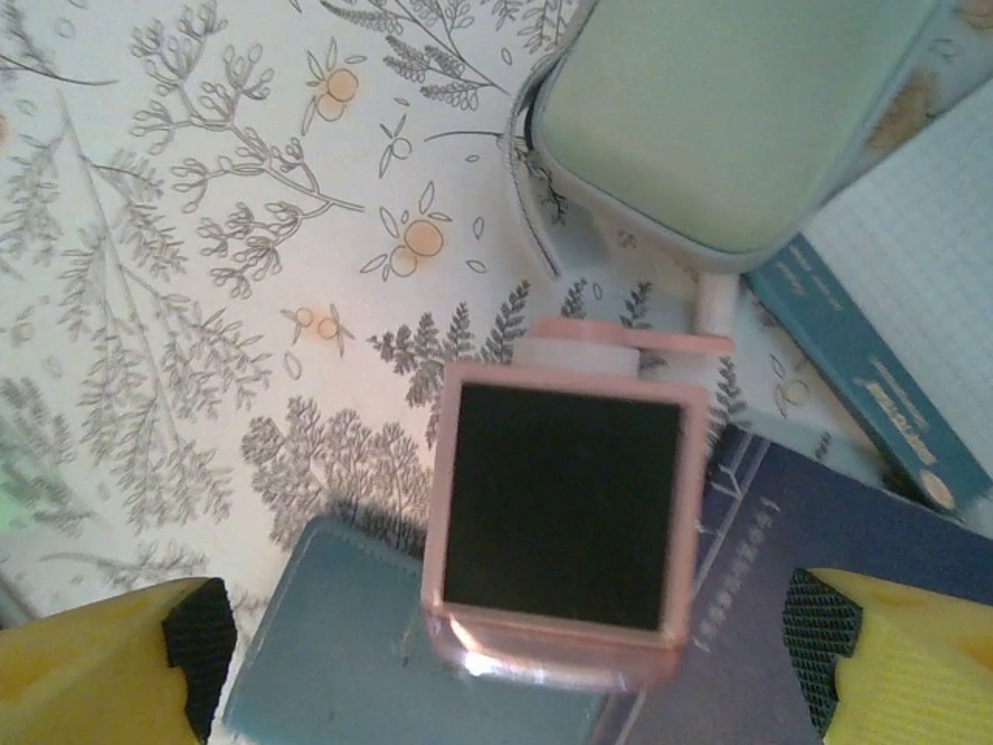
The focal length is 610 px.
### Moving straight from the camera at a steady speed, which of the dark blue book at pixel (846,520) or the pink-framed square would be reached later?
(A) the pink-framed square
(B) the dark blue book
B

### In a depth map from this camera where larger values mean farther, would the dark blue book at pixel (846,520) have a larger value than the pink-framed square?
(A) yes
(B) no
A

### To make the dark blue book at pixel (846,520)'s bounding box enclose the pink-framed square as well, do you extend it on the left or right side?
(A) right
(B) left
B

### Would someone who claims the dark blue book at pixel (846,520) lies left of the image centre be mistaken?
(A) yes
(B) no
A

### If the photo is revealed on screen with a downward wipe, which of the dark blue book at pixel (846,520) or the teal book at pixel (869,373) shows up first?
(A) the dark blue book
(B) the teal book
B

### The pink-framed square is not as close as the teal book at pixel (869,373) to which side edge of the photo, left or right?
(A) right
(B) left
A

